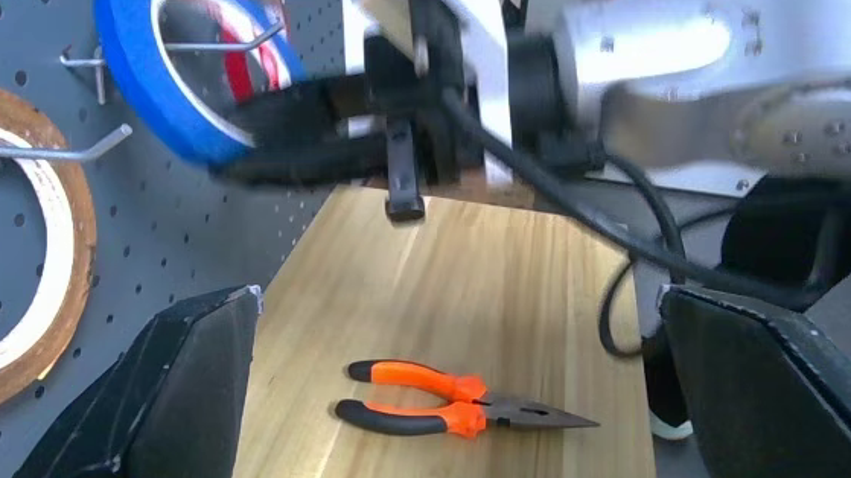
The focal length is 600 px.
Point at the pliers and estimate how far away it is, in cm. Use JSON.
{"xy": [475, 407], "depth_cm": 37.5}
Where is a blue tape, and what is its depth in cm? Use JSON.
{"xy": [194, 133], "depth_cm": 22.2}
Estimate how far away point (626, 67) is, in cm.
21.3
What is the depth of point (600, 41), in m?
0.214
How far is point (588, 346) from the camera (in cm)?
43.9
